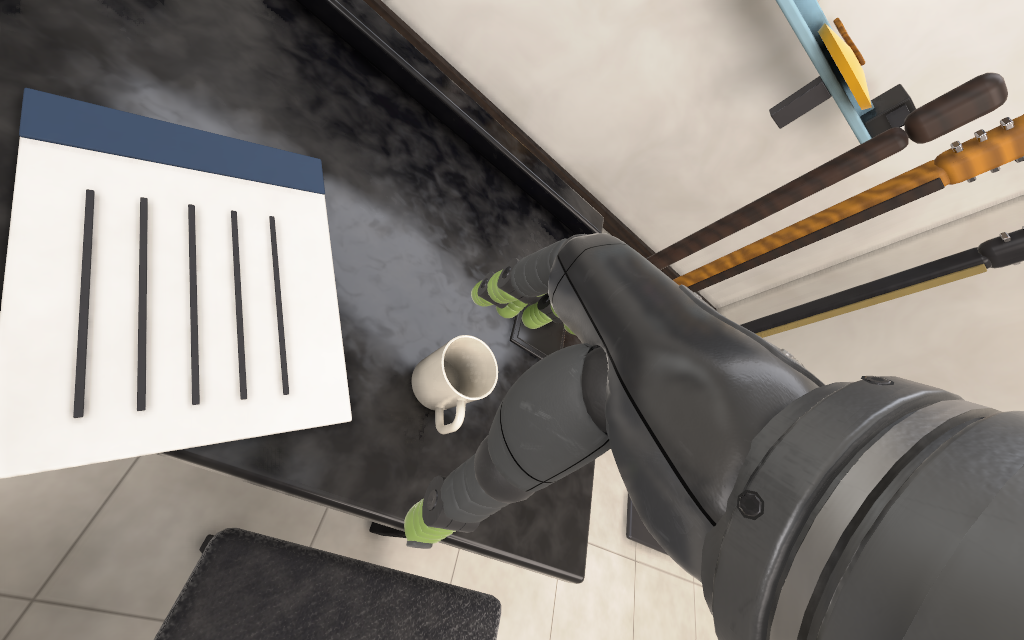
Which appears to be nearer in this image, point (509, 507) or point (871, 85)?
point (509, 507)

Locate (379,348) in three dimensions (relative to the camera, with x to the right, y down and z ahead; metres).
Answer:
(-0.182, 0.039, 0.551)

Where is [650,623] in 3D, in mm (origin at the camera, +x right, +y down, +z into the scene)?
(589, 1290, 1709)

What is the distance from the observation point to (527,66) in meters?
1.975

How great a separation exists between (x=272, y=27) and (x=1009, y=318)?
9.436ft

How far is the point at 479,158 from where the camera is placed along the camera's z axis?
83.0cm

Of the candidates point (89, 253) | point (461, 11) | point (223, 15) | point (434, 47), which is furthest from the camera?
point (434, 47)

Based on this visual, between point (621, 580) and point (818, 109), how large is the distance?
7.515ft

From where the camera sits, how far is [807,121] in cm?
191.3

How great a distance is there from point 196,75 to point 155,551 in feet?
3.237

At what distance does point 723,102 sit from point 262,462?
2300 millimetres

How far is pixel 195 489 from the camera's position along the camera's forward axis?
3.178 feet

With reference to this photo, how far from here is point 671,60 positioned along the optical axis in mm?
1829

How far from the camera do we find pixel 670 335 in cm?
8.6

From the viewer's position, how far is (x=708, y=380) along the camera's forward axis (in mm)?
75

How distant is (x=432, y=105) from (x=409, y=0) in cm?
155.7

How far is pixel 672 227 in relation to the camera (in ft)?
8.394

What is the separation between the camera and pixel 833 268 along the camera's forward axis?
2525 mm

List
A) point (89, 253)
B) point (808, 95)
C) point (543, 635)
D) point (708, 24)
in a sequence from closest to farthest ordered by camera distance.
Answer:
point (89, 253) → point (543, 635) → point (808, 95) → point (708, 24)

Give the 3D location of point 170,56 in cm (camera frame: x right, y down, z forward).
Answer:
(-43.6, -33.7, 51.3)

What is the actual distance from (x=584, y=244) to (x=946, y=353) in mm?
2698

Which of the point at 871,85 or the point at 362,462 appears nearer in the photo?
the point at 362,462

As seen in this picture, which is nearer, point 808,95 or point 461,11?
point 808,95
